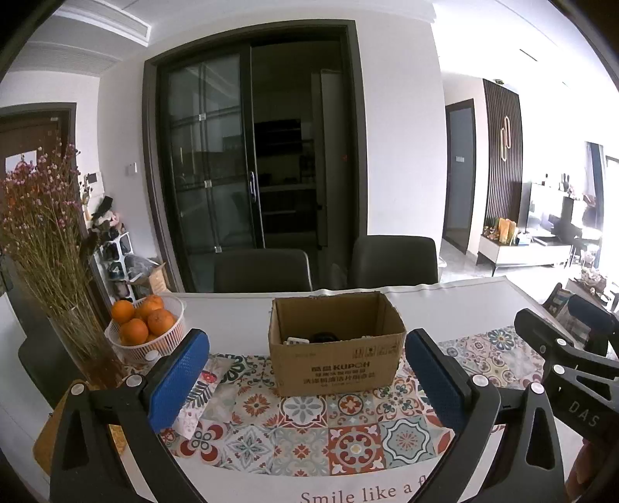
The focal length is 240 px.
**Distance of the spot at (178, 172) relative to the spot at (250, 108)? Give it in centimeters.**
Approximately 71.5 centimeters.

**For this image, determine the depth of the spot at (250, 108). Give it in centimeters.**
Estimated at 131.8 centimeters.

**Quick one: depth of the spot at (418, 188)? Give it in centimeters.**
It's 143.7 centimeters away.

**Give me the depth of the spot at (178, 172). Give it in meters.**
Depth: 1.507 meters.

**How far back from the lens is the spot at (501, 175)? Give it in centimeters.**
Approximately 199.1 centimeters.

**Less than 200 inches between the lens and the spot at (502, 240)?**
yep

